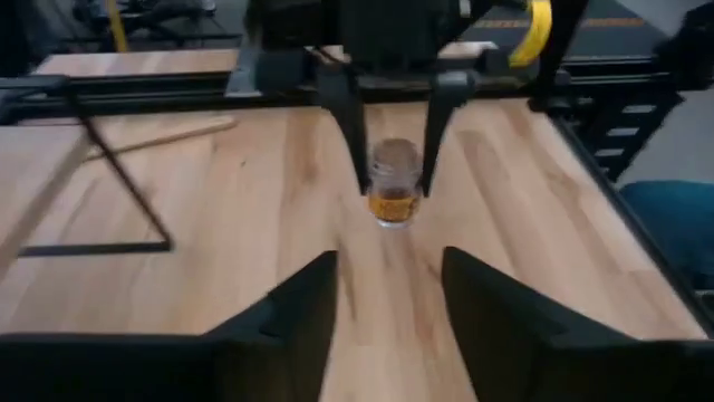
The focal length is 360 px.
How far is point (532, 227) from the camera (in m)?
0.377
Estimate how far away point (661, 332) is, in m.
0.304
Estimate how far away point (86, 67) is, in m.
0.579
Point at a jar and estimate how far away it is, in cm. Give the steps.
Position in the image: (395, 160)
Endpoints: (394, 139), (394, 227)
Apparent size = 227 - 139 = 88 px
Physical size ≈ 6.7 cm
Distance = focal length * physical size / apparent size = 360 * 6.7 / 88 = 27.4 cm
